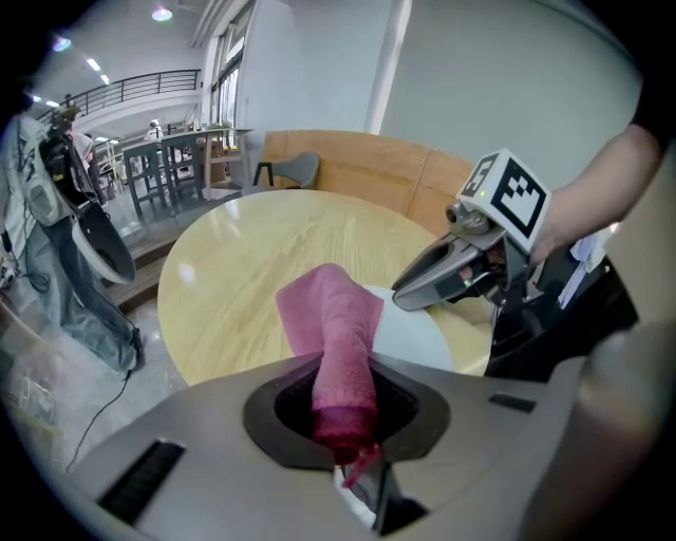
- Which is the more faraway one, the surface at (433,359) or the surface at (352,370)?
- the surface at (433,359)
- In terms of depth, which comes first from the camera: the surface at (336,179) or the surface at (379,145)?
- the surface at (379,145)
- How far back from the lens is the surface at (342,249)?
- about 27.3 centimeters
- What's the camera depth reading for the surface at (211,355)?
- about 11.4 centimeters
